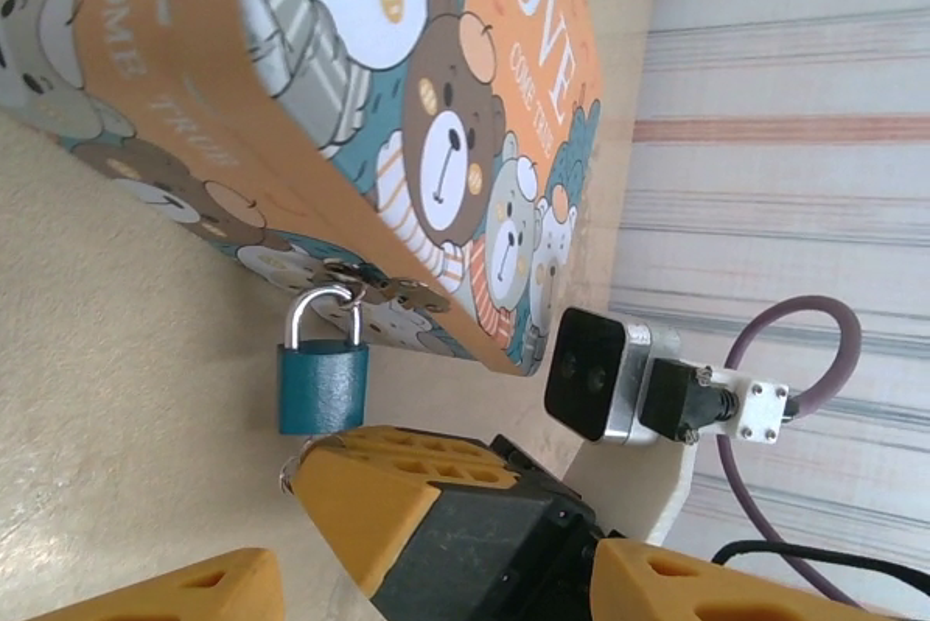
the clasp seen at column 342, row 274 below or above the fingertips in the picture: above
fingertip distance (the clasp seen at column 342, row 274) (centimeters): 9
